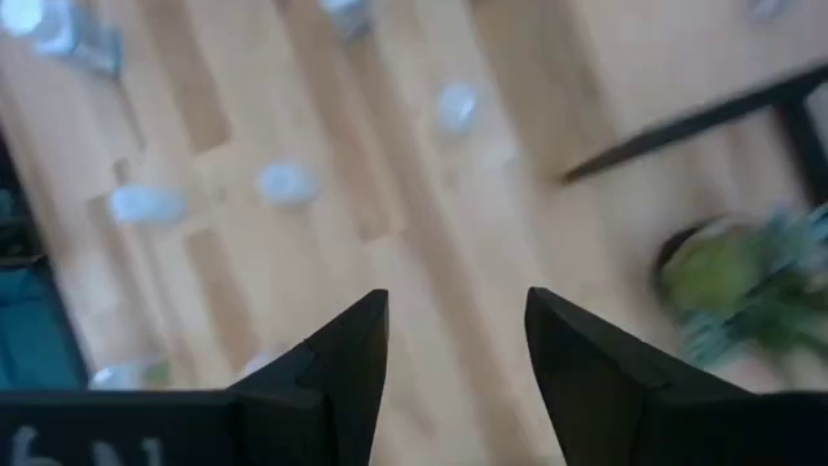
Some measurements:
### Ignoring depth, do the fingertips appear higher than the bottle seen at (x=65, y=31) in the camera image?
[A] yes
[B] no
B

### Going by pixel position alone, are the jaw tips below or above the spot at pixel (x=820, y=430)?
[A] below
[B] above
B

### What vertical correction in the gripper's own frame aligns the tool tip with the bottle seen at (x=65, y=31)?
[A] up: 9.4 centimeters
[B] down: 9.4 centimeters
A

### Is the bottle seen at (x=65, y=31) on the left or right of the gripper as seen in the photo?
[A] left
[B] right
A

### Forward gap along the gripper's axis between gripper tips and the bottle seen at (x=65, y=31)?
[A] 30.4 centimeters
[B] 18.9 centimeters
A

